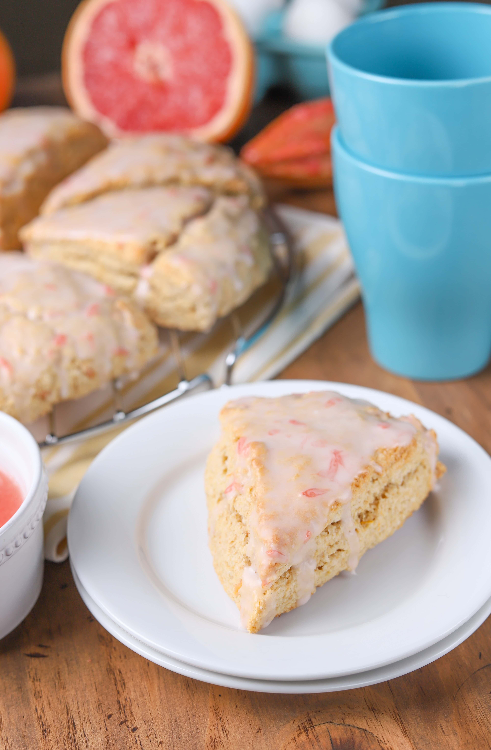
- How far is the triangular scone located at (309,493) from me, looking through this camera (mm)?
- approx. 387 mm
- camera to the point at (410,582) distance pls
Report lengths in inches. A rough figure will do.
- approx. 16 in
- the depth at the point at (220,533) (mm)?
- approx. 408 mm
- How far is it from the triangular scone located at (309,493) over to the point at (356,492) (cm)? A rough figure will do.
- approx. 2 cm
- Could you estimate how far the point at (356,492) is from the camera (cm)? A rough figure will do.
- approx. 40 cm
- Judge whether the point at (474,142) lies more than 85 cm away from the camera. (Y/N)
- N
